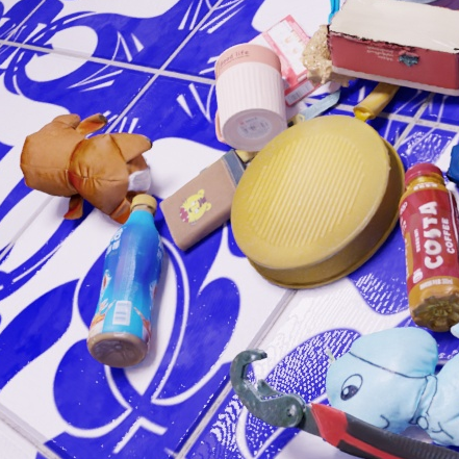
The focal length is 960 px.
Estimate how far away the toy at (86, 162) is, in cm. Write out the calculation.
Endpoints: (20, 168), (149, 168)
Actual size ≈ 16.5 cm
Size in the image = 149 - 20 = 129 px
Distance from the camera = focal length × actual size / size in the image = 960 × 16.5 / 129 = 122.8 cm
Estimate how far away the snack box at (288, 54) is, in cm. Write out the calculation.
Endpoints: (272, 25), (311, 93)
Actual size ≈ 10.2 cm
Size in the image = √((311 - 272)² + (93 - 25)²) = 78 px
Distance from the camera = focal length × actual size / size in the image = 960 × 10.2 / 78 = 125.5 cm
